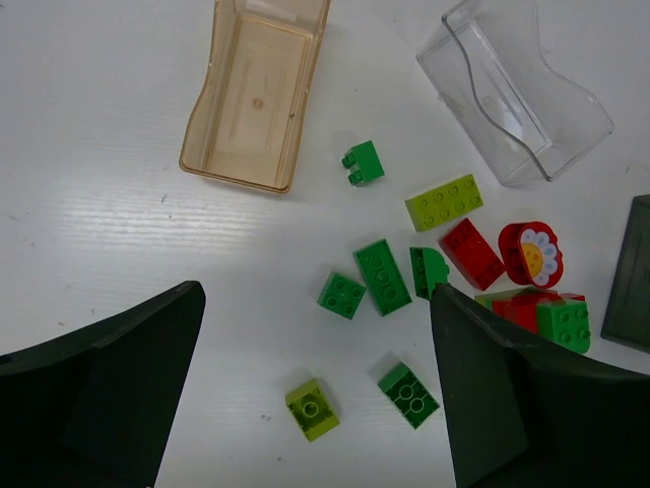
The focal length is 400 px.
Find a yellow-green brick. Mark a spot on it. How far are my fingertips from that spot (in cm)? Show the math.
Where the fingertips would meet: at (308, 292), depth: about 14.9 cm
Yellow-green brick: at (452, 200), depth: about 35.9 cm
Ahead = object depth - fingertip depth = 35.9 - 14.9 = 21.0 cm
Right of the fingertips: about 12.1 cm
Down from the fingertips: about -5.9 cm
Total distance = sqrt(ahead^2 + right^2 + down^2) = sqrt(21.0^2 + 12.1^2 + (-5.9)^2) = 24.9 cm
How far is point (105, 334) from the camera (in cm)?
9.3
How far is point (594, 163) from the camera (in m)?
0.404
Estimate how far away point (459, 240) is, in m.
0.359
